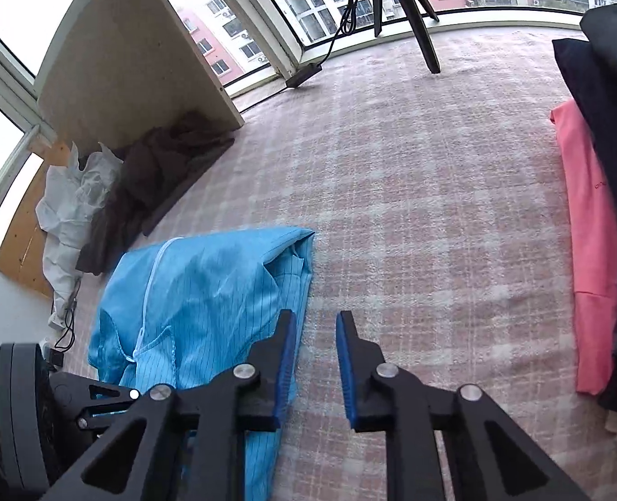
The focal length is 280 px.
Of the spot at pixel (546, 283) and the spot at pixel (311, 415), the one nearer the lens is the spot at pixel (546, 283).
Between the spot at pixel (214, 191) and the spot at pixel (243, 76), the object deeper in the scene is the spot at pixel (243, 76).
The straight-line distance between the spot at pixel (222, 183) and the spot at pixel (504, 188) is 32 cm.
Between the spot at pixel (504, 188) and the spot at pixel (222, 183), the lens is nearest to the spot at pixel (504, 188).
